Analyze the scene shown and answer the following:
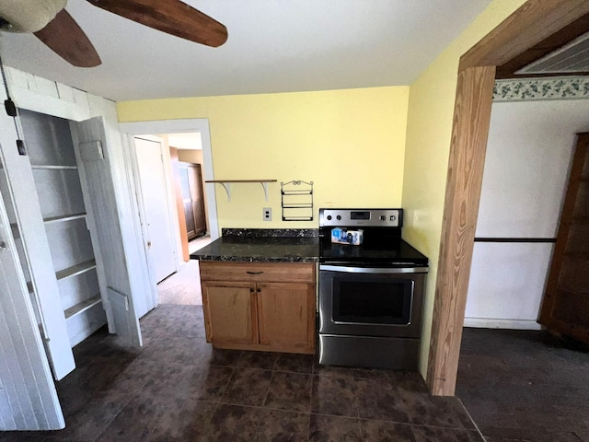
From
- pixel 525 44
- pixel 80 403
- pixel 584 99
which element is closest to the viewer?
pixel 525 44

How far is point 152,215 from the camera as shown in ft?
9.82

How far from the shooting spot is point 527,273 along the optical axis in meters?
2.13

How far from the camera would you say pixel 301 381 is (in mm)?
1693

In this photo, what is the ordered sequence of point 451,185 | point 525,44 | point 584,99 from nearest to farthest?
point 525,44
point 451,185
point 584,99

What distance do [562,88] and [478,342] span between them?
2164mm

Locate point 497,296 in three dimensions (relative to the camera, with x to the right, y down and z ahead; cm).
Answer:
(189, 70, 219)

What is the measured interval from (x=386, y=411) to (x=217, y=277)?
1440 mm

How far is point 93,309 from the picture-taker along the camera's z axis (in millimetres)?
2314

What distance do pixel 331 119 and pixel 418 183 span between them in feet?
2.97

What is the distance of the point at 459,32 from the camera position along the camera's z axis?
122 centimetres

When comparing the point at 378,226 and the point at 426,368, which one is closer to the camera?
the point at 426,368

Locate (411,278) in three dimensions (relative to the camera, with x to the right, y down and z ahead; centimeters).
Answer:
(79, 39, 159)

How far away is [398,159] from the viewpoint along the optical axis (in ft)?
6.78

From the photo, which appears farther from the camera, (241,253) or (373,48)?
(241,253)

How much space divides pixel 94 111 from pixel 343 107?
84.8 inches

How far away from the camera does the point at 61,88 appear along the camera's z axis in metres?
1.81

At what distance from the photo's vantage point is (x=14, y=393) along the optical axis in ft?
4.40

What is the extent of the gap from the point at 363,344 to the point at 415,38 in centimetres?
197

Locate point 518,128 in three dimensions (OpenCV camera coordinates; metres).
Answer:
(1.83, -0.76, 1.92)

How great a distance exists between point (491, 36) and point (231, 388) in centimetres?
242

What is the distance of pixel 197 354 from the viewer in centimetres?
199
